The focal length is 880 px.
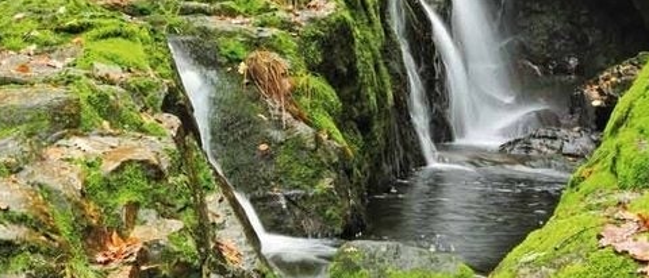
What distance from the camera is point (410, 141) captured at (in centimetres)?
1519

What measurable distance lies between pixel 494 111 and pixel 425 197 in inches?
413

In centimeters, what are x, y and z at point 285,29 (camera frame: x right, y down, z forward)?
(-48, -136, 1083)

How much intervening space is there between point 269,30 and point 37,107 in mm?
5044

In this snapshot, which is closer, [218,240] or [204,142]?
[218,240]

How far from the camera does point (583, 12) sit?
24703 mm

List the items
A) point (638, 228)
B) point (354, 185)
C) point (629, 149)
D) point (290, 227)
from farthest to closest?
point (354, 185)
point (290, 227)
point (629, 149)
point (638, 228)

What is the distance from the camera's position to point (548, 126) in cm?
2069

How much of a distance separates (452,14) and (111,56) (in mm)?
14713

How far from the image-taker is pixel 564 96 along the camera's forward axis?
23.9 meters

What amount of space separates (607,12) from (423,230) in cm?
1616

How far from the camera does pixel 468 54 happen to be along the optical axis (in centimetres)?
2193

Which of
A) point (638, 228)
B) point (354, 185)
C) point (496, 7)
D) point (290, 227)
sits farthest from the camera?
point (496, 7)

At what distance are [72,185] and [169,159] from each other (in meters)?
1.03

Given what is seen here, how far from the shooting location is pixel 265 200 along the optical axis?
922cm

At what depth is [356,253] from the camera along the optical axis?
7.50 m

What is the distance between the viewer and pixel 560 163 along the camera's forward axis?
51.7 ft

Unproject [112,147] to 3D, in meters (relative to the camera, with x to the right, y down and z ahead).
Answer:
(-1.43, 0.06, 5.96)

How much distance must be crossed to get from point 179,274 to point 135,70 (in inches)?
108

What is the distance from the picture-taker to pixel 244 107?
31.7ft

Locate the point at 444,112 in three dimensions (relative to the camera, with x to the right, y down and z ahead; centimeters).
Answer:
(255, -56, 1873)

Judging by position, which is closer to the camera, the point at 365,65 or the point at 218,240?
the point at 218,240

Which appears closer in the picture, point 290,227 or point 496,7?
point 290,227
